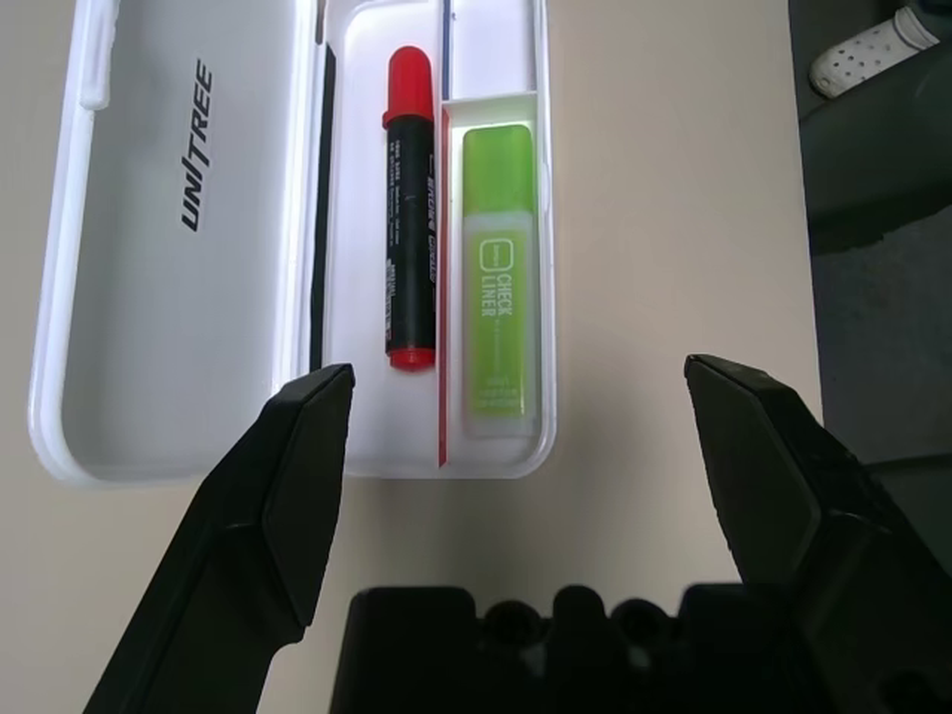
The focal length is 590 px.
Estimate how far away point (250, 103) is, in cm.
19.6
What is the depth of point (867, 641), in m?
0.07
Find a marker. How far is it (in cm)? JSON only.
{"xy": [408, 119], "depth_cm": 21.4}
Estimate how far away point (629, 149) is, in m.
0.22
